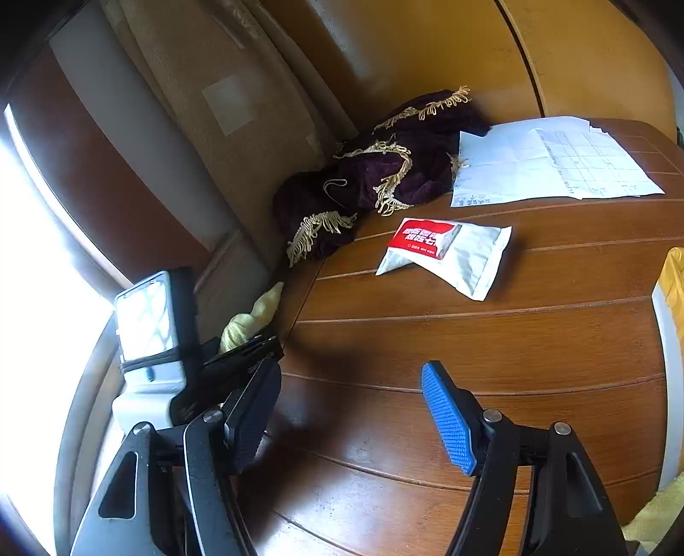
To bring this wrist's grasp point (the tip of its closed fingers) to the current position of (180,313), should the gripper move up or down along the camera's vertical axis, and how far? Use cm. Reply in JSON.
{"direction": "up", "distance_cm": 2.5}

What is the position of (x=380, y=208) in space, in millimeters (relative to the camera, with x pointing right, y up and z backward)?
(44, 117, -346)

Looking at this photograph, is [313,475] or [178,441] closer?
[178,441]

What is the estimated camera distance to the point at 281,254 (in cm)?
40.7

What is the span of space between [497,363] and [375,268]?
0.167 m

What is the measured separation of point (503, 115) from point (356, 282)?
17.71 inches

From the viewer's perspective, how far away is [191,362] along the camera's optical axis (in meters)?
0.134

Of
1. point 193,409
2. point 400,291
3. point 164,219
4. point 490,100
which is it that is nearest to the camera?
point 193,409

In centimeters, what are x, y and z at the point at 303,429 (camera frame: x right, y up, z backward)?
(-3.8, -11.3, -19.8)

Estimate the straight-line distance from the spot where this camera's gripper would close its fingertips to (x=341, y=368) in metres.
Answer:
0.095

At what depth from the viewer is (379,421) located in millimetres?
171

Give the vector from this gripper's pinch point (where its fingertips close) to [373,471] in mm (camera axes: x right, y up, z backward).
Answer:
(16, -83, -19)

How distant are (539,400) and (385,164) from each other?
0.316 meters

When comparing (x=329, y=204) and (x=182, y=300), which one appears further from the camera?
(x=329, y=204)

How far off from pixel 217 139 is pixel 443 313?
1.119ft

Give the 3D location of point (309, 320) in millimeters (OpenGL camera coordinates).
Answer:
(-42, -28, -283)

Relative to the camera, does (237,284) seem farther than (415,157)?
Yes

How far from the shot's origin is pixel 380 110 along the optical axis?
17.30 inches

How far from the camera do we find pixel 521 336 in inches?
6.06

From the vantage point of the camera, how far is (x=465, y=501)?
0.106m

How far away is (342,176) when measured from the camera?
0.365 metres

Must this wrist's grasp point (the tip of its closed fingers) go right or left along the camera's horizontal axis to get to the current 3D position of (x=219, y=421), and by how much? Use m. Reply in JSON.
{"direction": "left", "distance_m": 0.042}

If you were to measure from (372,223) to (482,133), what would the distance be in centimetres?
27.6

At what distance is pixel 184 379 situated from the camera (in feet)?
0.406

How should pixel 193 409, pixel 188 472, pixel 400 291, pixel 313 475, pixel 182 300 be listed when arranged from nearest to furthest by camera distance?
pixel 188 472 < pixel 193 409 < pixel 182 300 < pixel 313 475 < pixel 400 291

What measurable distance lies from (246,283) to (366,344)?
22.2 cm

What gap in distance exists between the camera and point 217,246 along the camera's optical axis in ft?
1.087
